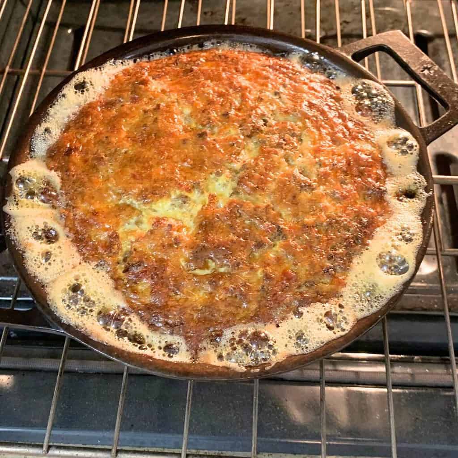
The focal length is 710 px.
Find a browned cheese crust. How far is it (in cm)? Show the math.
Position in the image: (220, 189)
Edges: (48, 166), (385, 201)
Apparent span = √((385 − 48)² + (201 − 166)²) = 339 px
Real span ≈ 24.0 cm
Depth = focal length × real span / apparent span = 710 × 24.0 / 339 = 50.3 cm
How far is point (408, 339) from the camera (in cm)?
57.4
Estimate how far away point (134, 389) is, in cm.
55.1
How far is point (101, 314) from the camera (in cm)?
48.2
